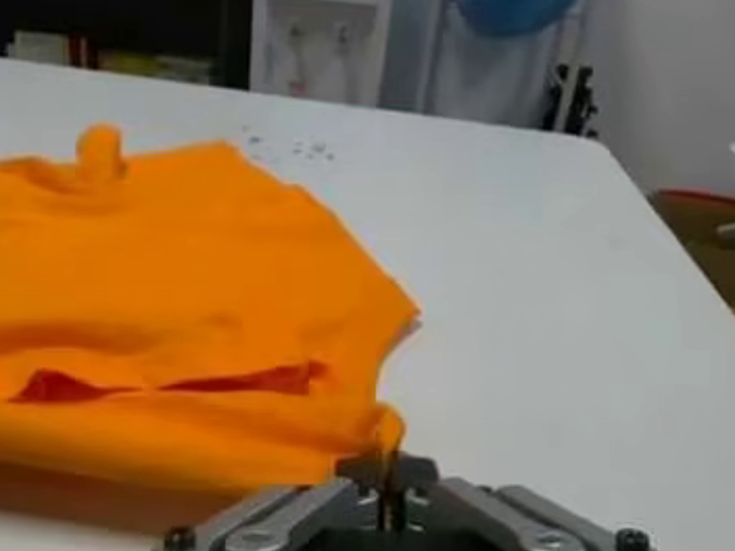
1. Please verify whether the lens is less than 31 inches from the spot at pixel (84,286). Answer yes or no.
Yes.
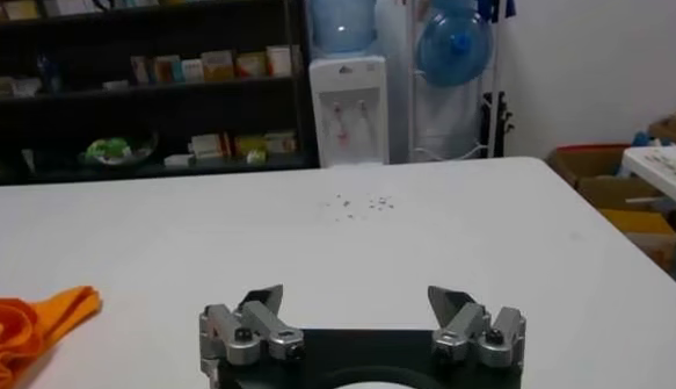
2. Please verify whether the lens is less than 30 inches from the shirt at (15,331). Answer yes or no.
Yes.
